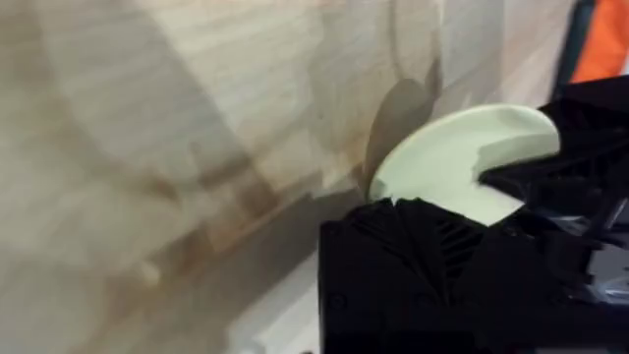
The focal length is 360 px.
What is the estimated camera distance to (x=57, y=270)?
0.095 metres

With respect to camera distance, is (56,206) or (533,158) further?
(533,158)

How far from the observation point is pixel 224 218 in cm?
13.4

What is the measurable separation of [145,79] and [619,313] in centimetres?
15.2

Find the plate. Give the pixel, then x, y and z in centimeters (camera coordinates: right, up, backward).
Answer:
(452, 156), at (8.5, 1.4, -21.6)

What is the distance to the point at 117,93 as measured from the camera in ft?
0.300

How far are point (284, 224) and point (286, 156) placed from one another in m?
0.033

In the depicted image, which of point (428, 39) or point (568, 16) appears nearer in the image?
point (428, 39)

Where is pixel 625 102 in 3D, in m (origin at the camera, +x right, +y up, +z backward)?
(0.190, 0.047, -0.217)

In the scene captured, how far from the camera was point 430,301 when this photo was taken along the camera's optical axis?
0.127m

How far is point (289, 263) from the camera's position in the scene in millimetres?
176

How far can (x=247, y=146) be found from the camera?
13.2cm

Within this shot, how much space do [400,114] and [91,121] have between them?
0.175 meters

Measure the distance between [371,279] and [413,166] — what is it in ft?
0.321

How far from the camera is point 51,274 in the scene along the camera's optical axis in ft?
0.308

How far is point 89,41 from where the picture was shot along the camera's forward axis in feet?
0.272

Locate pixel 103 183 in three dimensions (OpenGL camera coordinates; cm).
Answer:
(-5.6, -0.1, -9.6)
